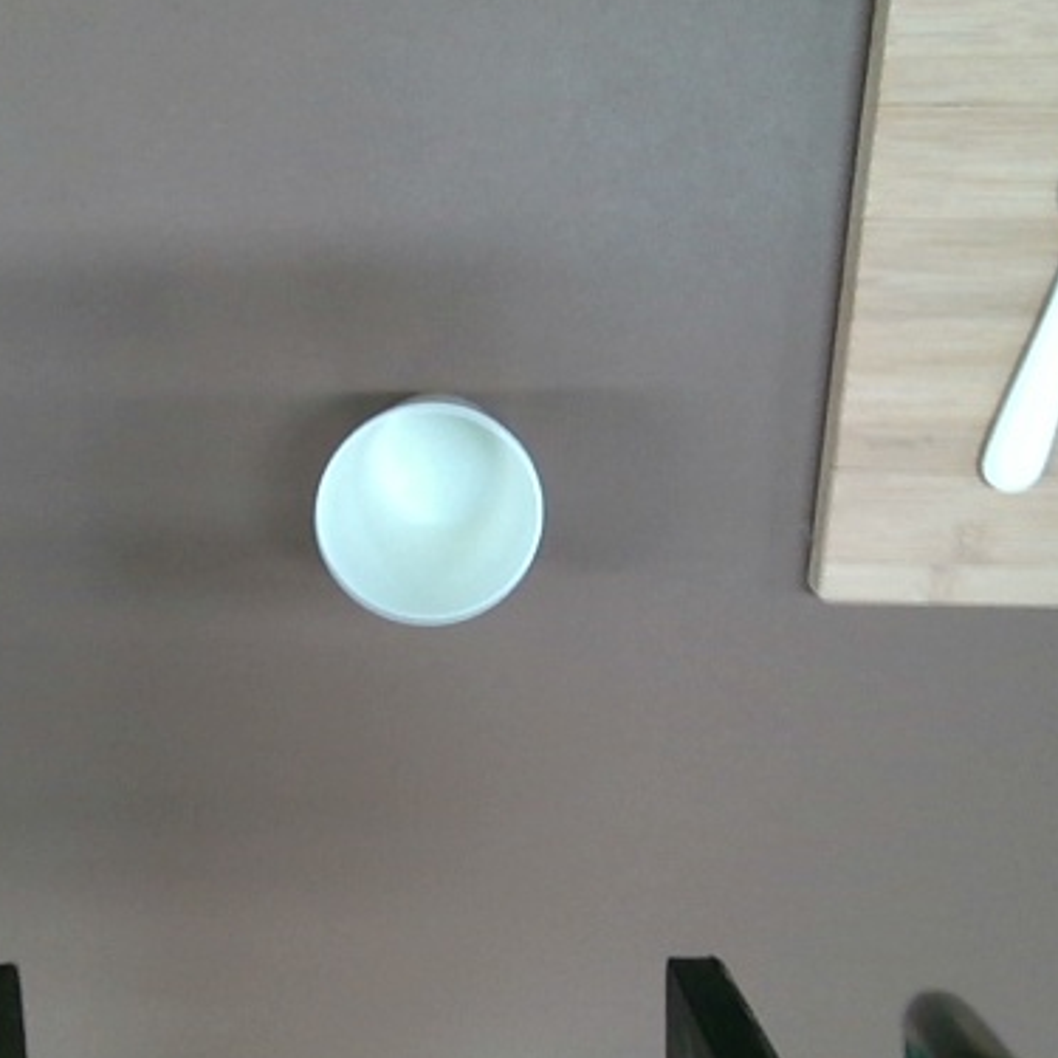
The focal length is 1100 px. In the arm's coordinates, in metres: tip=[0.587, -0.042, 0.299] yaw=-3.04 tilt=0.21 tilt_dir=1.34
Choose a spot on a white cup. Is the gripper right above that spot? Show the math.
White cup: at (430, 489)
Going straight down, the gripper lands at: (424, 536)
Error right in the image ≈ 0.003 m
Error up in the image ≈ 0.016 m
Image right, in the arm's axes = (cos(yaw), sin(yaw)) = (cos(-3.04), sin(-3.04)) = (-0.995, -0.101)
Image up, in the arm's axes = (-sin(yaw), cos(yaw)) = (0.101, -0.995)
Move = error right · image right + error up · image up = 0.003 · (-0.995, -0.101) + 0.016 · (0.101, -0.995) = (-0.001, -0.016) m
Target = tip + move = (0.587, -0.042) + (-0.001, -0.016) = (0.586, -0.058) m
Length of the move = √((-0.001)² + (-0.016)²) = 0.016 m
Lined up (within 0.02 m)? 0.016 < 0.02, so yes
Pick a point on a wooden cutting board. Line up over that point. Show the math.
Wooden cutting board: at (1002, 32)
Going straight down, the gripper lands at: (424, 536)
Error right in the image ≈ 0.198 m
Error up in the image ≈ 0.169 m
Image right, in the arm's axes = (cos(yaw), sin(yaw)) = (cos(-3.04), sin(-3.04)) = (-0.995, -0.101)
Image up, in the arm's axes = (-sin(yaw), cos(yaw)) = (0.101, -0.995)
Move = error right · image right + error up · image up = 0.198 · (-0.995, -0.101) + 0.169 · (0.101, -0.995) = (-0.180, -0.188) m
Target = tip + move = (0.587, -0.042) + (-0.180, -0.188) = (0.407, -0.230) m
Length of the move = √((-0.180)² + (-0.188)²) = 0.260 m
Lined up before the move (within 0.02 m)? 0.260 ≥ 0.02, so no
